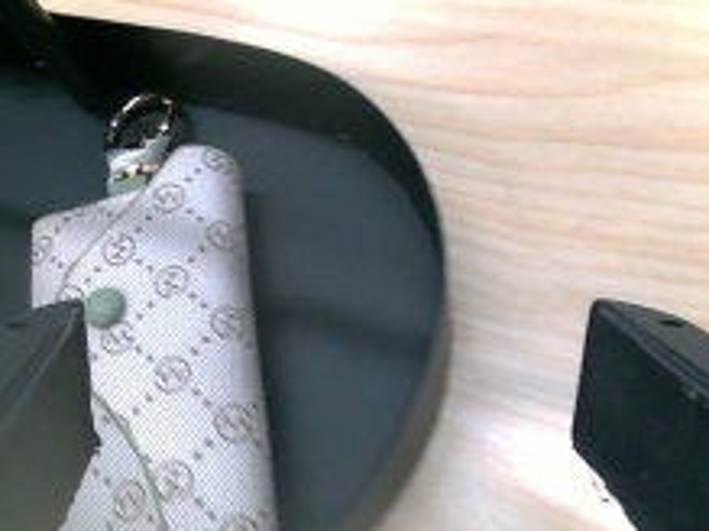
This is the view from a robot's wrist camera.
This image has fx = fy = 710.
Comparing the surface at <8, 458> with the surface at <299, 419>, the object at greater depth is the surface at <299, 419>.
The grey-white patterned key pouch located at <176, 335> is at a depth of 0.16 m.
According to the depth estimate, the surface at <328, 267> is 0.19 m from the camera.
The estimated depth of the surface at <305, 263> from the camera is 0.19 m.
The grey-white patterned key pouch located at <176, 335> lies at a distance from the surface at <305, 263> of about 0.05 m.
